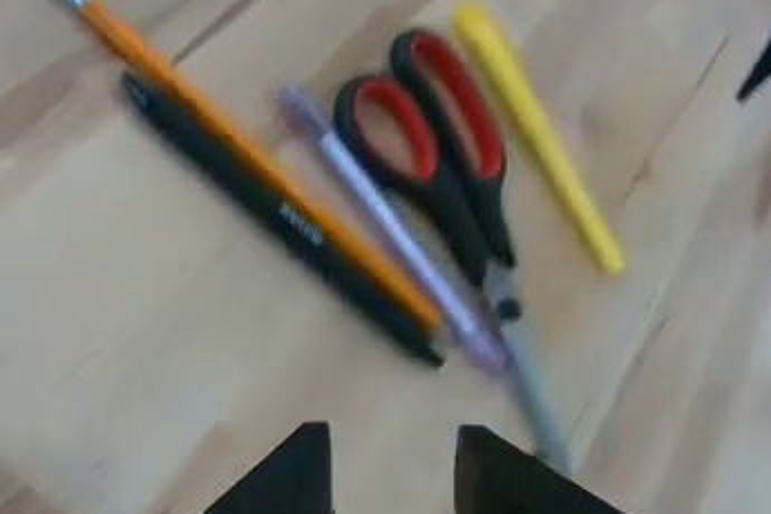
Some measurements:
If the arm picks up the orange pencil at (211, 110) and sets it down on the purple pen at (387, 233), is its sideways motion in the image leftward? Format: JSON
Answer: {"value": "no"}
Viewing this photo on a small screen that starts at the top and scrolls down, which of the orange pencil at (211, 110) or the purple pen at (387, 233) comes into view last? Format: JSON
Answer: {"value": "the purple pen"}
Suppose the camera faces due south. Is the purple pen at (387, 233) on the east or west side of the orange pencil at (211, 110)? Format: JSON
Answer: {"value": "west"}
